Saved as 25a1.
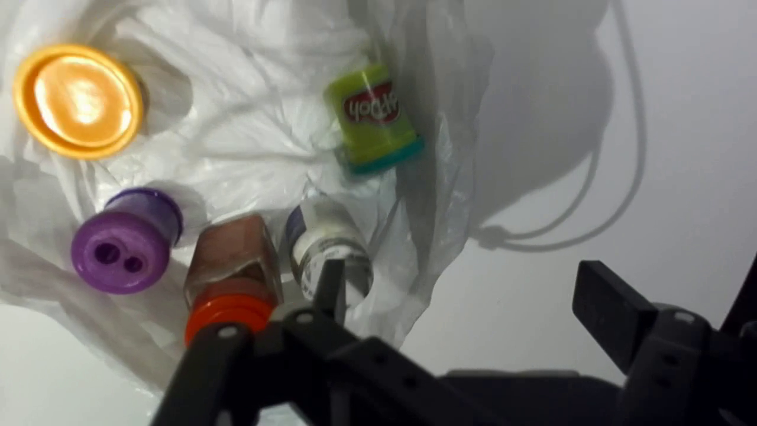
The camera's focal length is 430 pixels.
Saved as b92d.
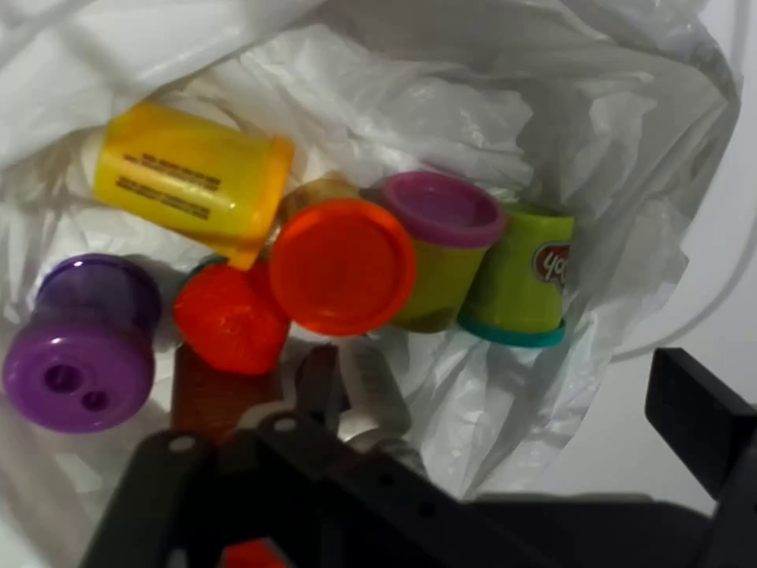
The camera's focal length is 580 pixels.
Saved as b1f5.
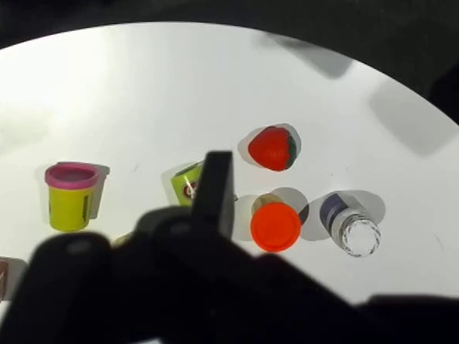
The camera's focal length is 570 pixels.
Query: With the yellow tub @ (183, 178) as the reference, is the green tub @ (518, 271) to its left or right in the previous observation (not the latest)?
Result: right
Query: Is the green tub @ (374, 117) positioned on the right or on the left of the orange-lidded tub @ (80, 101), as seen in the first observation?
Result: right
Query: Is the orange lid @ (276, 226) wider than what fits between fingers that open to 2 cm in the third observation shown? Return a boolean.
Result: true
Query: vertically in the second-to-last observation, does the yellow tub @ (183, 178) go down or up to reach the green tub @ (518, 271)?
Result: down
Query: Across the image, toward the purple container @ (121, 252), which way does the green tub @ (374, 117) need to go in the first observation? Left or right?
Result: left
